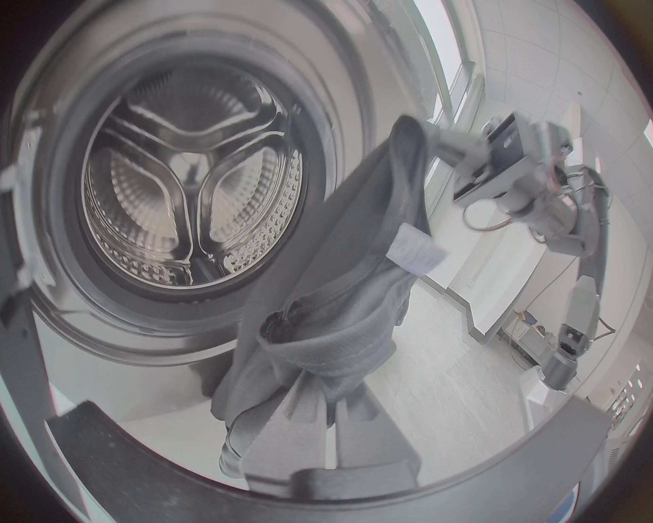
Please tell me the depth of the spot at pixel (230, 332) as seen from the camera. Use mm. Just the number. 249
Please tell me the depth of the spot at pixel (196, 228) as seen from the camera. Use mm. Just the number. 381
Please tell me the depth of the spot at pixel (185, 374) as seen from the camera. Use mm. Just the number. 215
Please tell me the depth of the spot at pixel (222, 204) as seen from the camera. Use mm. Just the number. 402
Please tell me the depth of the spot at pixel (278, 160) as seen from the camera. Use mm. Just the number. 429
Please tell me the depth of the spot at pixel (180, 314) as seen from the camera. Use mm. Just the number. 193
Camera-to-spot at pixel (308, 201) range, in mm? Just the number. 250
